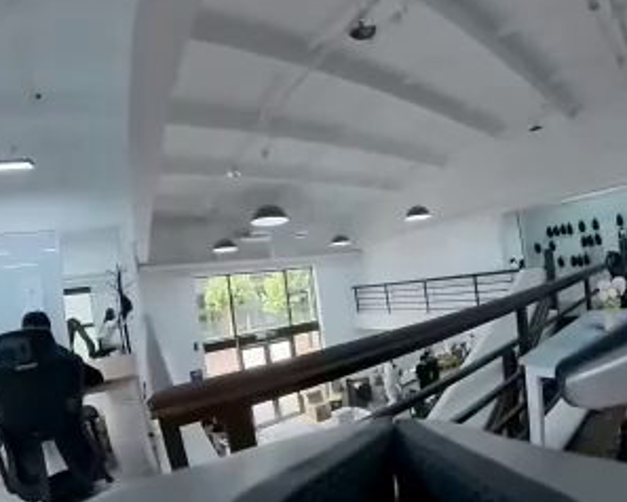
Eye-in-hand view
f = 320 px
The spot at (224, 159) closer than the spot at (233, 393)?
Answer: No
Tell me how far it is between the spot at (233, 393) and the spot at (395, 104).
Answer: Approximately 4.74 m.
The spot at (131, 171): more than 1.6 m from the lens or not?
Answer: Yes
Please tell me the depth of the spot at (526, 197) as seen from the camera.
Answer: Roughly 4.87 m from the viewpoint.
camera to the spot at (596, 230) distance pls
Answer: The depth is 4.42 m.
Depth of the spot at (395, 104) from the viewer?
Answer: 4.45 m.
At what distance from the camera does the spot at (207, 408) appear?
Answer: Somewhere near 0.65 m.
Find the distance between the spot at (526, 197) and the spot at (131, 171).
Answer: About 5.76 m.
